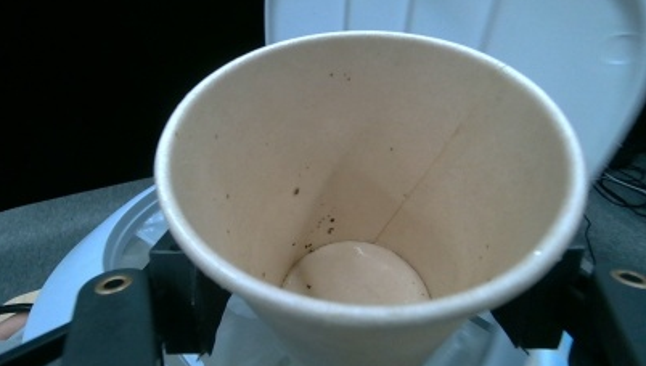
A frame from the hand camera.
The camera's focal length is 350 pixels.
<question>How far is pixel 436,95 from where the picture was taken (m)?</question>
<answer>~0.090m</answer>
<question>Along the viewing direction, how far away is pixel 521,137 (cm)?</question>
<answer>~7.3cm</answer>
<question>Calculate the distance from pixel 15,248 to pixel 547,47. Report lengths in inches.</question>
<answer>~65.5in</answer>
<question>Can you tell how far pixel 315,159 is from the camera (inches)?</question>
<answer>~4.5in</answer>
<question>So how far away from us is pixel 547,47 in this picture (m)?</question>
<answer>~0.113m</answer>
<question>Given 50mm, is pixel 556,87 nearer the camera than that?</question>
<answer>no</answer>
